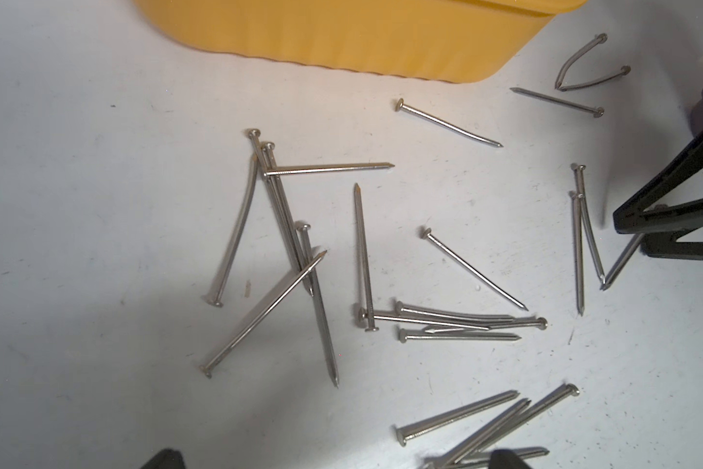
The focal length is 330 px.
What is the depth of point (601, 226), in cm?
21.9
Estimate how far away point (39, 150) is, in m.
0.140
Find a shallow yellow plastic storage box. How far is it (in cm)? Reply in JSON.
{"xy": [434, 36], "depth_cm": 16.4}
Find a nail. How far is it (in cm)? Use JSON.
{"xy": [401, 107], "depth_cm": 19.0}
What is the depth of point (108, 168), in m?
0.146
